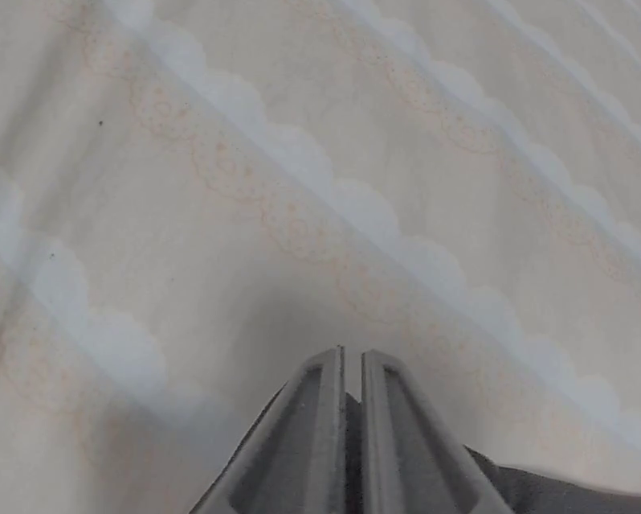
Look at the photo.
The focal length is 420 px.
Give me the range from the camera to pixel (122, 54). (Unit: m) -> 0.124 m
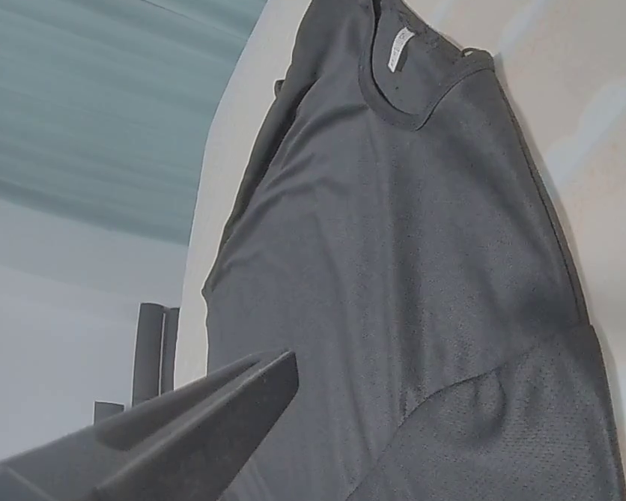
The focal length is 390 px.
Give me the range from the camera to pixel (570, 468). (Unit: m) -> 0.098 m
